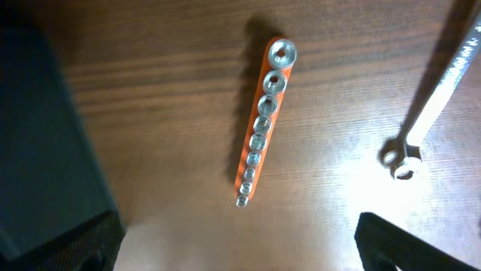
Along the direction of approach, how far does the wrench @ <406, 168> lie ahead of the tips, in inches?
In the gripper's forward direction, the gap from the tips to the wrench @ <406, 168> measures 3.1 inches.
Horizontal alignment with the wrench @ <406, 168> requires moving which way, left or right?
From the hand's current position, the wrench @ <406, 168> is to the right.
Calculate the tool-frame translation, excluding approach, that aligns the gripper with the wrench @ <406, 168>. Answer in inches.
In the tool frame, pointing the fingers straight at the wrench @ <406, 168> calls for a shift of 4.8 inches to the right and 1.0 inches down.
